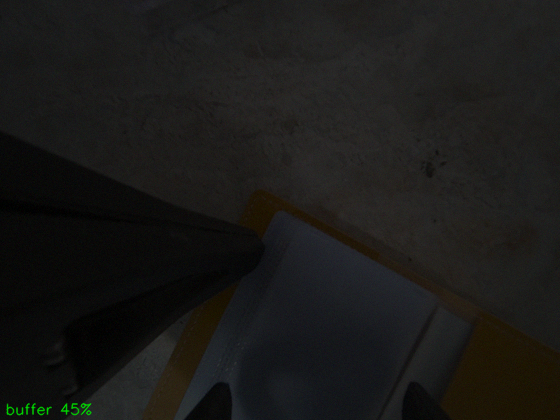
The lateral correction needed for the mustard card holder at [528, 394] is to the right.
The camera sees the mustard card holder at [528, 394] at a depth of 10.7 centimeters.
